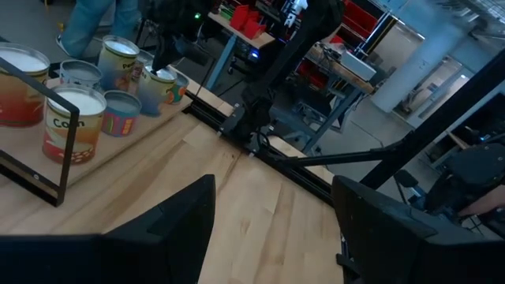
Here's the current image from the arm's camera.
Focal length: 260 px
What's the straight-line gap from fingertip to the light wooden board near 21,146? Reply in plain English.

From the end effector fingertips to the light wooden board near 21,146 it is 425 millimetres.

